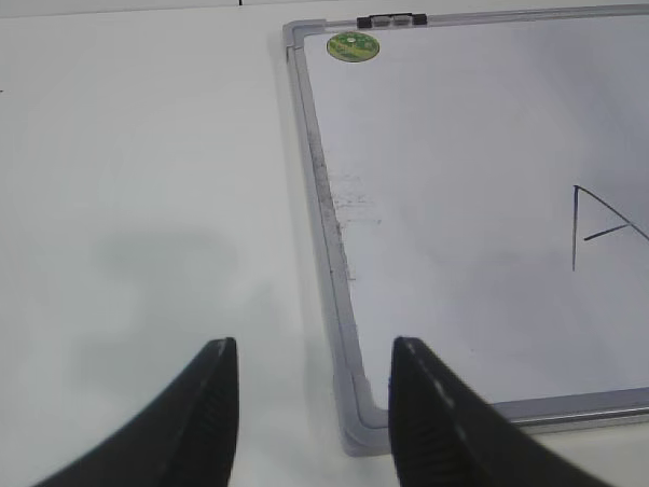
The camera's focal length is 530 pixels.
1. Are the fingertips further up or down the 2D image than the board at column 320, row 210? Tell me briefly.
The fingertips are further down in the 2D image.
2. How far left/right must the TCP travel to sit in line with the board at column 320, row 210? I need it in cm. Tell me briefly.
Should be 0.8 cm right.
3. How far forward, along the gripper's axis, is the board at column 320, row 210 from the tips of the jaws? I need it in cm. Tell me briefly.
Close to 28.1 cm.
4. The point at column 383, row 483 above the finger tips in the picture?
No.
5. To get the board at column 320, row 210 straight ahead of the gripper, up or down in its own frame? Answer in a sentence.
Move the gripper down.
